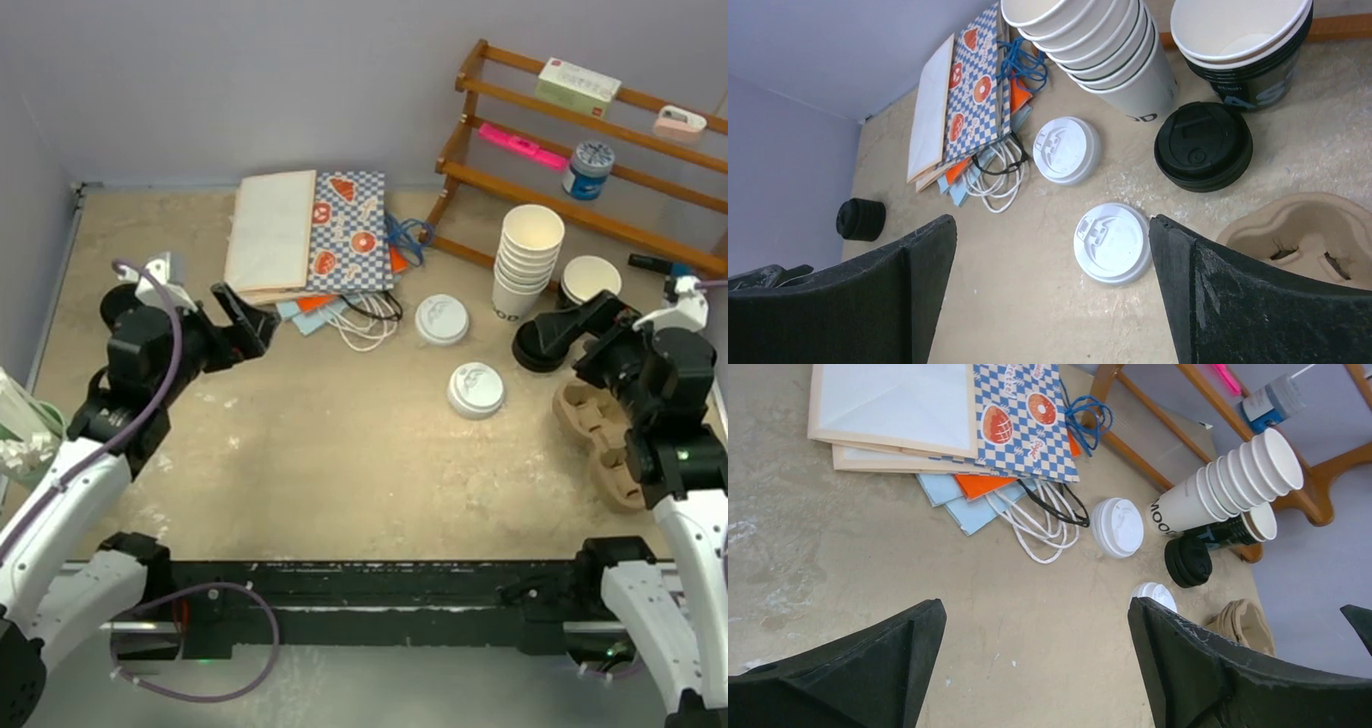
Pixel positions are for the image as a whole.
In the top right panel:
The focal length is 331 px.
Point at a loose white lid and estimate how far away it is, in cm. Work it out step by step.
Position in the image: (1113, 241)
Edges: (1108, 202), (1114, 284)
Size in pixels = sqrt((1114 - 1108)^2 + (284 - 202)^2) = 82 px
Actual size ≈ 8.7 cm
Distance from the camera = focal length * actual size / size in pixels = 331 * 8.7 / 82 = 35.1 cm
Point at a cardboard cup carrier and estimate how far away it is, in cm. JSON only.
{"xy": [1305, 227], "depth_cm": 24.3}
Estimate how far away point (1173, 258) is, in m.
0.119
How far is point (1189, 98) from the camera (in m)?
0.365
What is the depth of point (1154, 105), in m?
0.340
